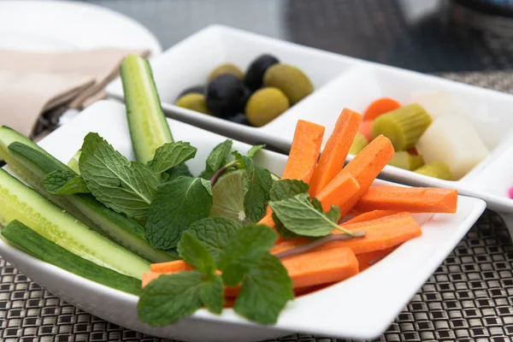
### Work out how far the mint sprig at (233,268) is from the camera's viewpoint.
approximately 389mm

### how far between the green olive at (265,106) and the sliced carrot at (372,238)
approximately 165mm

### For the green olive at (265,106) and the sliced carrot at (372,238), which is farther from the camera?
the green olive

